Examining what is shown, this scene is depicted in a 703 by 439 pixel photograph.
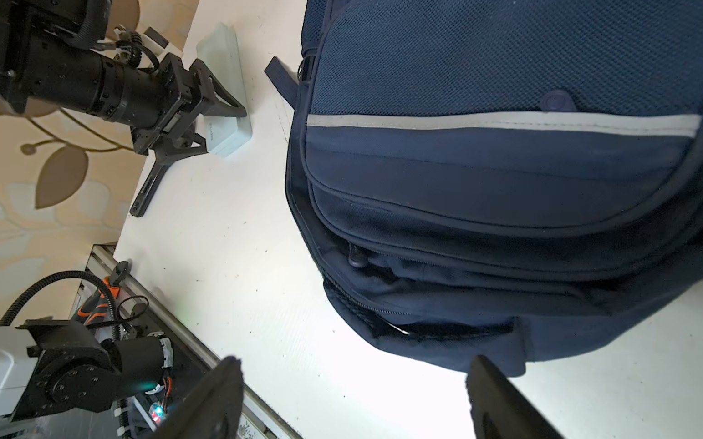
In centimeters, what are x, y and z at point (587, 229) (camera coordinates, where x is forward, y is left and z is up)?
(14.6, -11.2, -0.4)

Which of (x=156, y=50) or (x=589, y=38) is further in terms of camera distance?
(x=156, y=50)

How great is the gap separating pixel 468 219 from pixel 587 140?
0.066 metres

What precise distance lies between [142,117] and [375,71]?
261 mm

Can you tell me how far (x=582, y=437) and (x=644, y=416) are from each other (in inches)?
1.49

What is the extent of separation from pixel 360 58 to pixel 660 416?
29.2cm

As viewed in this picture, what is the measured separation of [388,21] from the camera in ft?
0.713

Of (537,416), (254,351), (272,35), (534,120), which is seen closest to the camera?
(537,416)

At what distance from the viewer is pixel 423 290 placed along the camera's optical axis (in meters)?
0.204

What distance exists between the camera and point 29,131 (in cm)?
47.7

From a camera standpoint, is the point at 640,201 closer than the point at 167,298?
Yes

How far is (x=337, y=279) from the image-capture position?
0.240 m

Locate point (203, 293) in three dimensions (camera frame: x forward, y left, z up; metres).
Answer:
(0.417, 0.198, -0.092)

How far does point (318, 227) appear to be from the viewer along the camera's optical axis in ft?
0.849

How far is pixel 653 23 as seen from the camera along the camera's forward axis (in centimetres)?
13.6

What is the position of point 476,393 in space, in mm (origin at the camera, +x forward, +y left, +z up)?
(78, -31, -40)

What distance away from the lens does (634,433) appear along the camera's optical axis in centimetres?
19.5

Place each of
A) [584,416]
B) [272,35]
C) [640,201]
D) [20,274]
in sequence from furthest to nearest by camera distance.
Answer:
[20,274] > [272,35] > [584,416] > [640,201]

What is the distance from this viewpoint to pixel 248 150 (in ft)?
1.345

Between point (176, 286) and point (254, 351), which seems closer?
point (254, 351)

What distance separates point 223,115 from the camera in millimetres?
376

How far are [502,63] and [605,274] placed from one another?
0.118 metres

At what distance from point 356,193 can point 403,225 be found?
0.038 metres
